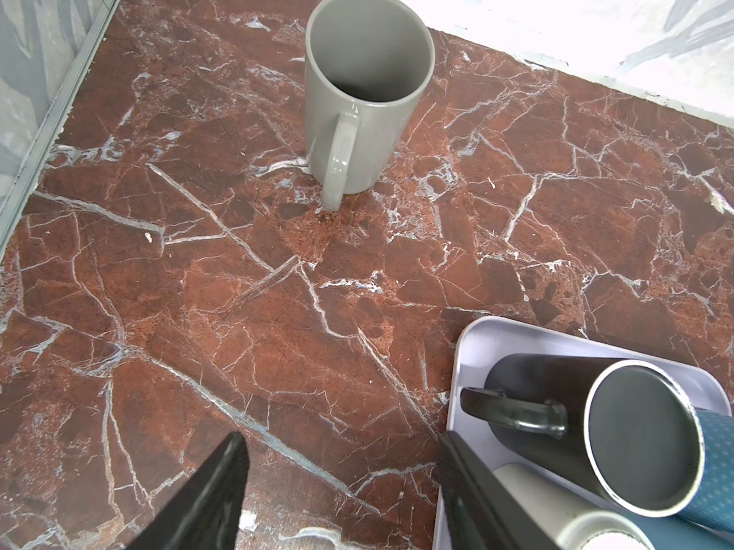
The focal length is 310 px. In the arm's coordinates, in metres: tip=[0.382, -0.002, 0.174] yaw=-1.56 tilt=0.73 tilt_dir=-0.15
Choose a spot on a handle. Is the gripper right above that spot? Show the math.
Handle: pixel (529, 417)
Going straight down, the gripper lands at: (312, 394)
Offset right in the image ≈ 0.126 m
Offset up in the image ≈ -0.007 m
Image right, in the arm's axes = (cos(yaw), sin(yaw)) = (cos(-1.56), sin(-1.56)) = (0.011, -1.000)
Image up, in the arm's axes = (-sin(yaw), cos(yaw)) = (1.000, 0.011)
Move = offset right × image right + offset up × image up = 0.126 × (0.011, -1.000) + (-0.007) × (1.000, 0.011) = (-0.006, -0.126) m
New position = tip + move = (0.382, -0.002) + (-0.006, -0.126) = (0.376, -0.128) m
Distance to move = √((-0.006)² + (-0.126)²) = 0.126 m
Lined up (within 0.02 m)? 0.126 ≥ 0.02, so no
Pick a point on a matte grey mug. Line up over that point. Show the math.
Matte grey mug: pixel (370, 58)
Going straight down, the gripper lands at: (312, 394)
Offset right in the image ≈ 0.035 m
Offset up in the image ≈ 0.228 m
Image right, in the arm's axes = (cos(yaw), sin(yaw)) = (cos(-1.56), sin(-1.56)) = (0.011, -1.000)
Image up, in the arm's axes = (-sin(yaw), cos(yaw)) = (1.000, 0.011)
Move = offset right × image right + offset up × image up = 0.035 × (0.011, -1.000) + 0.228 × (1.000, 0.011) = (0.228, -0.032) m
New position = tip + move = (0.382, -0.002) + (0.228, -0.032) = (0.610, -0.034) m
Distance to move = √(0.228² + (-0.032)²) = 0.230 m
Lined up already (within 0.02 m)? 0.230 ≥ 0.02, so no
